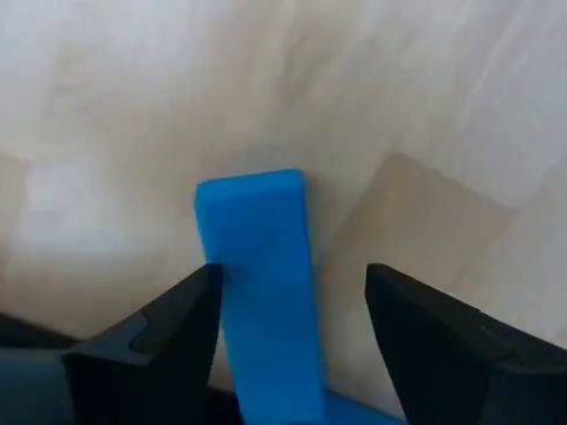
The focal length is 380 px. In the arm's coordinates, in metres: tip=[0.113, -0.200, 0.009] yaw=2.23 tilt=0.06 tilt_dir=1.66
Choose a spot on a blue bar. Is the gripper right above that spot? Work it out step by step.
Blue bar: pixel (261, 283)
Spot straight below the gripper: (280, 277)
Gap right in the image ≈ -0.005 m
Gap up in the image ≈ -0.002 m
Image right, in the arm's axes = (cos(yaw), sin(yaw)) = (cos(2.23), sin(2.23)) = (-0.612, 0.790)
Image up, in the arm's axes = (-sin(yaw), cos(yaw)) = (-0.790, -0.612)
Move = gap right × image right + gap up × image up = -0.005 × (-0.612, 0.790) + (-0.002) × (-0.790, -0.612) = (0.005, -0.003) m
Target = tip + move = (0.113, -0.200) + (0.005, -0.003) = (0.118, -0.203) m
Distance to move = √(0.005² + (-0.003)²) = 0.006 m
Lined up (within 0.02 m)? 0.006 < 0.02, so yes
